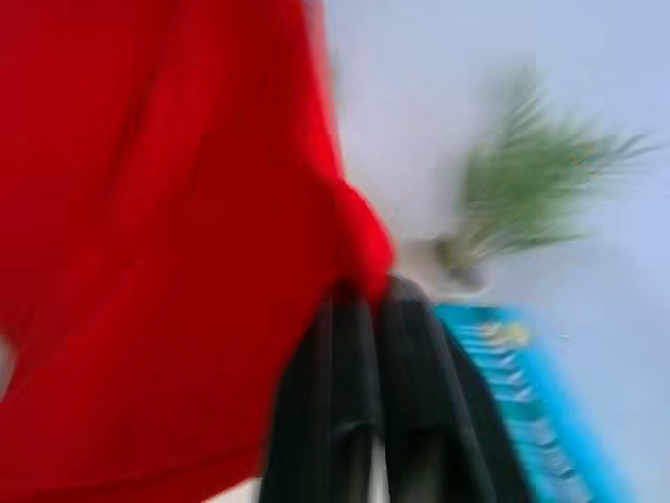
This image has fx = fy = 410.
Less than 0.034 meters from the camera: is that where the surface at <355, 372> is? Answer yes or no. No
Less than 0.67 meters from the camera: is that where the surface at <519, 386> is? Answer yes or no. Yes
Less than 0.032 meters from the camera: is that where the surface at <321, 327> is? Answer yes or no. No
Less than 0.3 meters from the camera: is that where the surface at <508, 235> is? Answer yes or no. No
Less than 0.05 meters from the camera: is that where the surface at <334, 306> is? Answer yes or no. No
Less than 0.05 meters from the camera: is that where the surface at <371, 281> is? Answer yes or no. No
